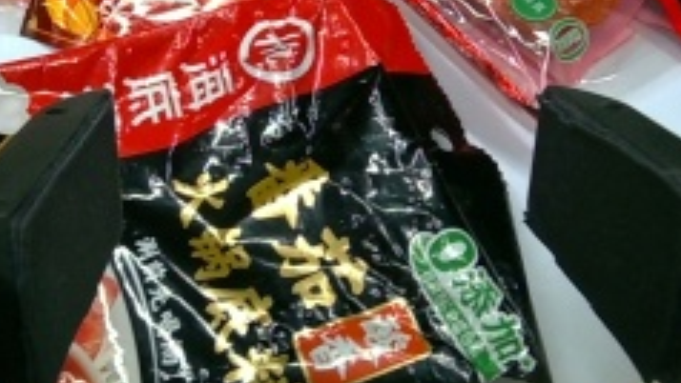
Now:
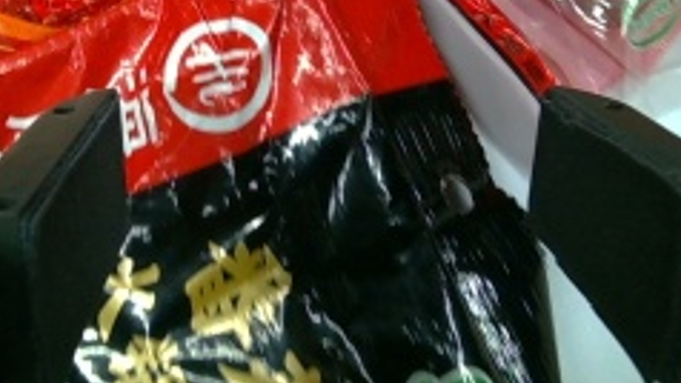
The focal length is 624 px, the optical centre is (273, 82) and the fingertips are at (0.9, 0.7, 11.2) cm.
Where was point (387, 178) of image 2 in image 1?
[394, 118]
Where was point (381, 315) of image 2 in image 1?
[392, 200]
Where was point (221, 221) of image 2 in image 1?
[276, 146]
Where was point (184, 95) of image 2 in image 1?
[254, 61]
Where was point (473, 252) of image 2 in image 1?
[455, 175]
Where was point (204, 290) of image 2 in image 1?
[262, 191]
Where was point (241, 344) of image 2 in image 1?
[289, 224]
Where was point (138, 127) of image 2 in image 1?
[218, 85]
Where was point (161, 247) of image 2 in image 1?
[231, 166]
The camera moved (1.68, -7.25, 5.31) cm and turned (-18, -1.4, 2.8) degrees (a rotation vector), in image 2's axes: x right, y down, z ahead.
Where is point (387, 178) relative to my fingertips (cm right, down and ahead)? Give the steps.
Same point in image 1: (394, 118)
Lens distortion: small
With the camera's turn undone = (394, 118) rotated by (18, 1.4, -2.8) degrees = (411, -89)
Shift in y = -89 - 178 = -267 px
Pixels from centre = -89 - 82 = -171 px
Depth = (focal length * move down - pixels from centre * move ahead) / shift = (624 * (-7.25) - (-171) * 5.31) / (-267) = (-4524 - (-908.01)) / (-267) = -3615.99 / (-267) = 13.5 cm
Right of the camera = (x - centre x) * depth / focal length = (387 - 273) * 13.5 / 624 = 2.5 cm
Down from the camera = (y - centre y) * depth / focal length = (178 - 82) * 13.5 / 624 = 2.1 cm
From the fingertips = (right, down, depth) - fingertips = (2.5, 2.1, 13.5) - (0.9, 0.7, 11.2) = (1.6, 1.4, 2.3) cm
Would the fingertips close on that exact spot? no
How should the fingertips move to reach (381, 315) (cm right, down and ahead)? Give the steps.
Same point in image 1: (392, 200)
Lens distortion: small
With the camera's turn undone = (392, 200) rotated by (18, 1.4, -2.8) degrees = (408, -4)
Shift in y = -4 - 315 = -319 px
Pixels from centre = -4 - 82 = -86 px
Depth = (focal length * move down - pixels from centre * move ahead) / shift = (624 * (-7.25) - (-86) * 5.31) / (-319) = (-4524 - (-456.66)) / (-319) = -4067.34 / (-319) = 12.8 cm
Right of the camera = (x - centre x) * depth / focal length = (381 - 273) * 12.8 / 624 = 2.2 cm
Down from the camera = (y - centre y) * depth / focal length = (315 - 82) * 12.8 / 624 = 4.8 cm
From the fingertips = (right, down, depth) - fingertips = (2.2, 4.8, 12.8) - (0.9, 0.7, 11.2) = (1.3, 4.1, 1.6) cm
Would the fingertips close on that exact spot? no
